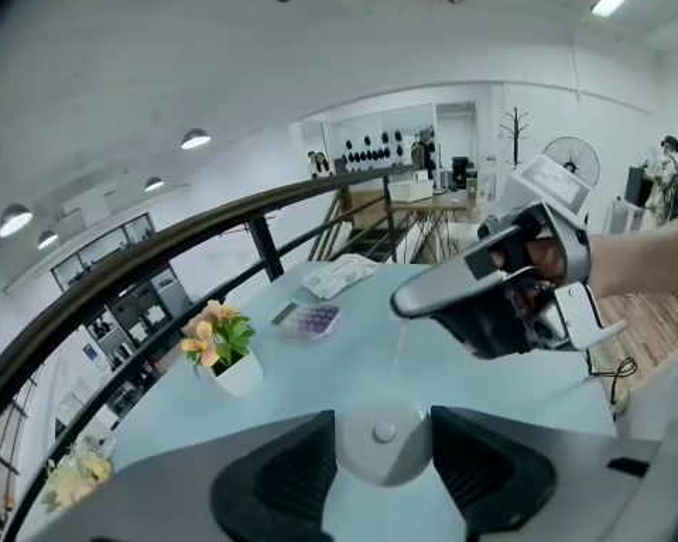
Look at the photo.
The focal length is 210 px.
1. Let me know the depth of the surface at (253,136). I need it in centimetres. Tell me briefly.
Maybe 413 centimeters.
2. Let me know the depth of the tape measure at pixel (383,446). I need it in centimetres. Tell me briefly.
Maybe 7 centimeters.
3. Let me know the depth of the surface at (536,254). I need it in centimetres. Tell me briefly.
Maybe 12 centimeters.
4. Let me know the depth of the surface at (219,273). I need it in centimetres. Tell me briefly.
Maybe 514 centimeters.
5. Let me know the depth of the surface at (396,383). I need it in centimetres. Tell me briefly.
Maybe 27 centimeters.
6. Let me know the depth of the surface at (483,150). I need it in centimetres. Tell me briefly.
Maybe 311 centimeters.
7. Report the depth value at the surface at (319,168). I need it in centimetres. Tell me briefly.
Around 456 centimeters.
